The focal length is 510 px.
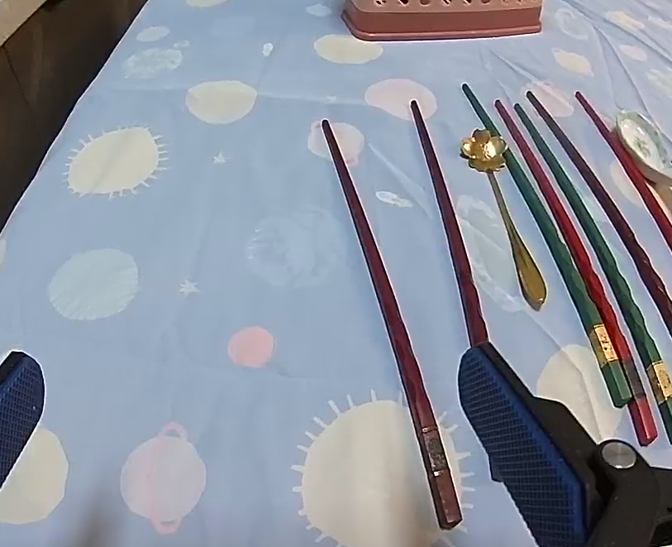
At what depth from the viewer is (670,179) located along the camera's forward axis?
10.44 inches

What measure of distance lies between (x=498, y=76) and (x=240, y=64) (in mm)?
196

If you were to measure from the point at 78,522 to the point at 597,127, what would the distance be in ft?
1.23

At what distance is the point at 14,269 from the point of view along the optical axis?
9.30 inches

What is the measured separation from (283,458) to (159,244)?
129mm

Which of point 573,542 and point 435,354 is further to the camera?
point 435,354

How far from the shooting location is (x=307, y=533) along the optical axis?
16.7 centimetres

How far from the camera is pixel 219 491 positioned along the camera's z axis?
0.18 metres

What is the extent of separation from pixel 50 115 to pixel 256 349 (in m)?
0.47

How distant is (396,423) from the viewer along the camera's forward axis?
0.639 ft

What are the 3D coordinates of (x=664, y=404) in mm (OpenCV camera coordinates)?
(150, 63, 190)

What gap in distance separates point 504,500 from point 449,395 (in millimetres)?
50

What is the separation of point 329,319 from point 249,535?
0.10 meters

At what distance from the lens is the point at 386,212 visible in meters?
0.27

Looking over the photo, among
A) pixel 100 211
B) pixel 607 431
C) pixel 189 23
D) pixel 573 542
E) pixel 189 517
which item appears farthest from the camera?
pixel 189 23

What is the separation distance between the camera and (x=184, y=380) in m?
0.20

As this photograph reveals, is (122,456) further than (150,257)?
No

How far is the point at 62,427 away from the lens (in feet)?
0.61

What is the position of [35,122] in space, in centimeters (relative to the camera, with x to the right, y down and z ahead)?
(-33.4, -16.4, 48.0)

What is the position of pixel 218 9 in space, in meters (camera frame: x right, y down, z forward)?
(-0.105, -0.248, 0.425)

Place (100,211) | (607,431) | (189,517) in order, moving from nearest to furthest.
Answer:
(189,517)
(607,431)
(100,211)

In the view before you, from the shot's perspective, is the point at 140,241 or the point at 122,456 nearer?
the point at 122,456

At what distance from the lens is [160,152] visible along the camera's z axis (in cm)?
29.3
